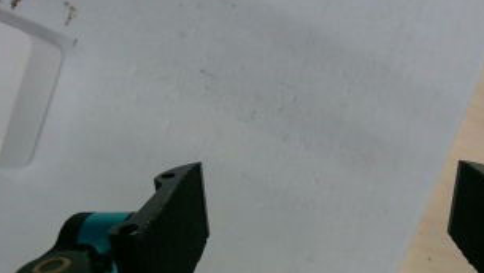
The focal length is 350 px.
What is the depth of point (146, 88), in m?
0.234
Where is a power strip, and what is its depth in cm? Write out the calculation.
Pixel: (8, 61)
Edge pixels: (10, 26), (10, 165)
Size in the image = 165 - 26 = 139 px
Physical size ≈ 8.3 cm
Depth = focal length × physical size / size in the image = 350 × 8.3 / 139 = 20.9 cm
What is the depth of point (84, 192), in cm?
23.9
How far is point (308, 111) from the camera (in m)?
0.243
